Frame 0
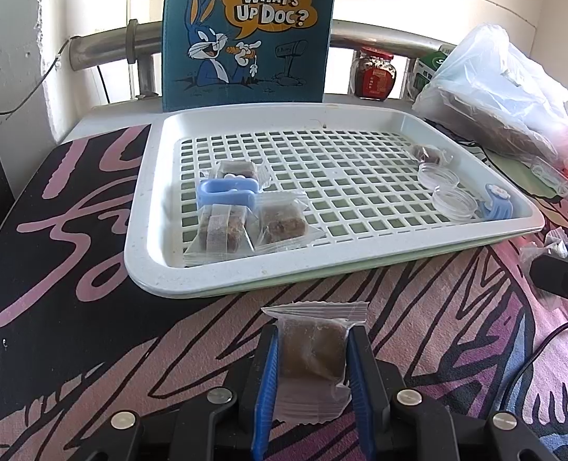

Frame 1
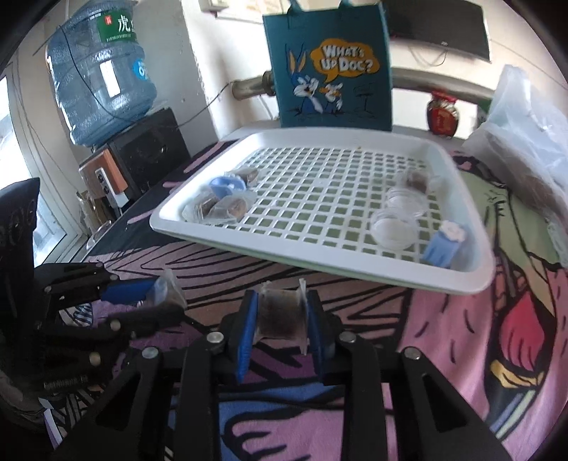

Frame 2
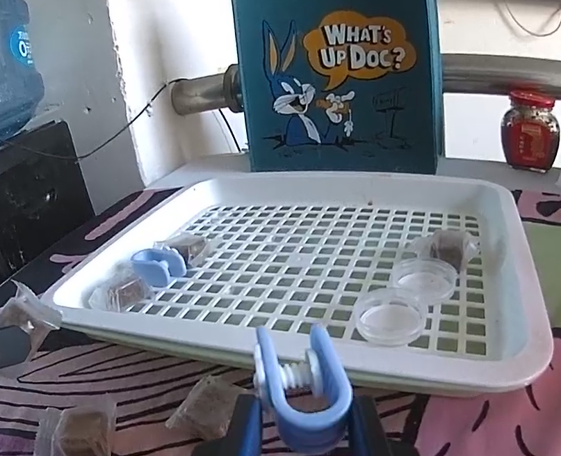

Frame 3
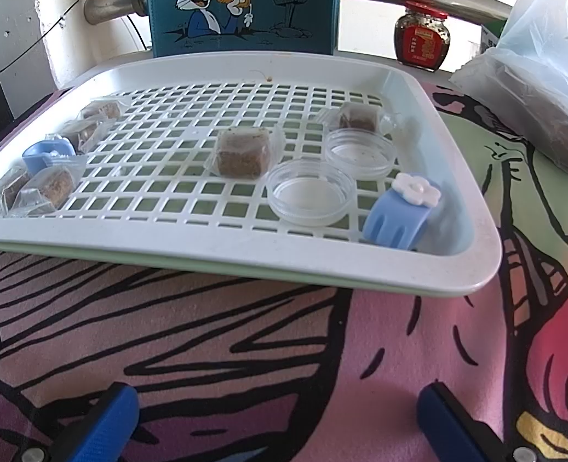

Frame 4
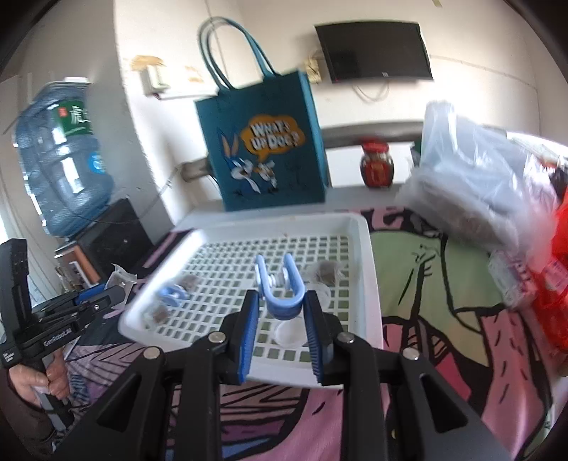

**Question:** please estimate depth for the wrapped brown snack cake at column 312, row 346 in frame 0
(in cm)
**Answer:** 10.9

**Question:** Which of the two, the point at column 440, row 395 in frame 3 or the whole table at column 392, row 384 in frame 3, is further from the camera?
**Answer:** whole table at column 392, row 384 in frame 3

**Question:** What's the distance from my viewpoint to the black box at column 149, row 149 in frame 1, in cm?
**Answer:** 41.4

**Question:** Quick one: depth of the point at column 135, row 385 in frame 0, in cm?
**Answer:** 13.1

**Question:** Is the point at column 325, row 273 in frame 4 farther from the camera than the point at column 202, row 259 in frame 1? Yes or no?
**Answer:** Yes

